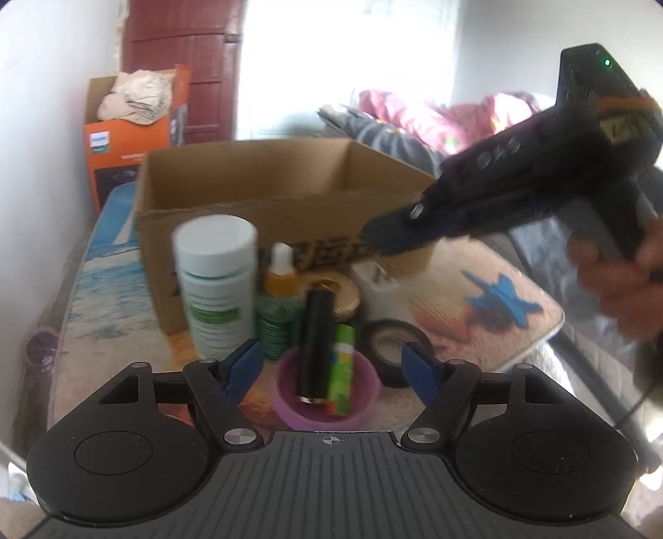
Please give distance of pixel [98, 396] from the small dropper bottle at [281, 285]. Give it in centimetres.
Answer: 13.4 cm
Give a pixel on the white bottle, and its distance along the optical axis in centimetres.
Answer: [216, 282], 16.3 cm
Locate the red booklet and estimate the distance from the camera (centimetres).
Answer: not visible
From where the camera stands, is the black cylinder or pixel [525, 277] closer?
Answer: the black cylinder
